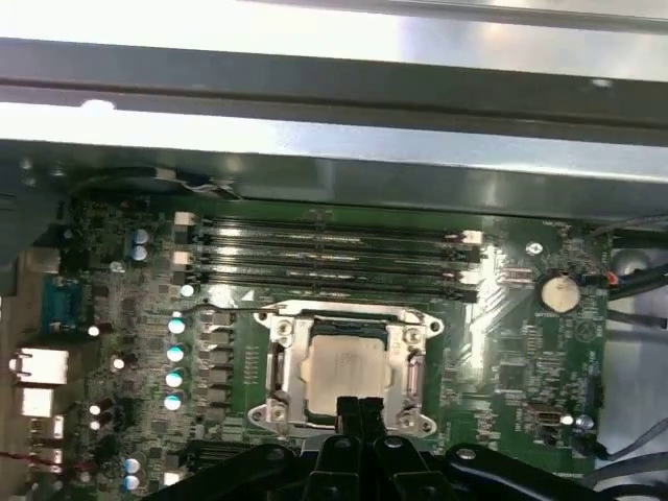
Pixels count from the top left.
Input: Range to the cpu cover located at (280, 360)?
(A) 13.4 cm
(B) 22.3 cm
Output: (B)
Input: Please identify which of the point at (645, 475) and the point at (228, 482) is nearest the camera.
(A) the point at (645, 475)
(B) the point at (228, 482)
Output: (B)
Input: Out of the case wall located at (314, 157) and the coin battery located at (558, 293), which is closer in?
(A) the case wall
(B) the coin battery
Output: (A)
